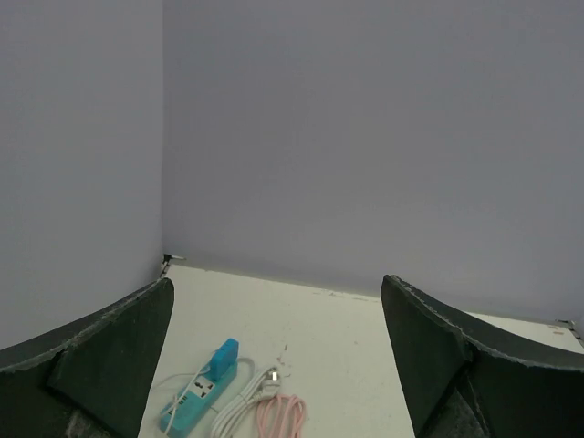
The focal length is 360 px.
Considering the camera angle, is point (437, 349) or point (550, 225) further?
point (550, 225)

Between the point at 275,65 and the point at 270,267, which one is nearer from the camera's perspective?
the point at 275,65

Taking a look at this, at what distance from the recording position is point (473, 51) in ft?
2.172

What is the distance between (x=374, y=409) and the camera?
2.215 ft

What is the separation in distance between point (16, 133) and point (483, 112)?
76.8 centimetres

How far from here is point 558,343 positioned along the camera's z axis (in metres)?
0.924

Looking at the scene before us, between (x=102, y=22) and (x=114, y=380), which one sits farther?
(x=102, y=22)

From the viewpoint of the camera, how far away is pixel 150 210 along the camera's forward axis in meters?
0.789

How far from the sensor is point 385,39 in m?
0.658

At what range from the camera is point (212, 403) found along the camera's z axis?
617 mm

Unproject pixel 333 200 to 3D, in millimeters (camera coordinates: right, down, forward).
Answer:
(83, -51, 835)

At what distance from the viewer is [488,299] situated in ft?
3.210

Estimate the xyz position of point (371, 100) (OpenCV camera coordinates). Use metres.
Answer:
(0.149, -0.244, 0.716)

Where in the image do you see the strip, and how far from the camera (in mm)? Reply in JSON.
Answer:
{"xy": [192, 403], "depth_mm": 584}

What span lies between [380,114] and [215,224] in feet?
1.523

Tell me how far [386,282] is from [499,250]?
35.15 inches

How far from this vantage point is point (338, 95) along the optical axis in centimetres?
71.2

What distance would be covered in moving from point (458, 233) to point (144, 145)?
73.8cm

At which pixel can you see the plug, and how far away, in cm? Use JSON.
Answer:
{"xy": [222, 357], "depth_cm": 60.7}
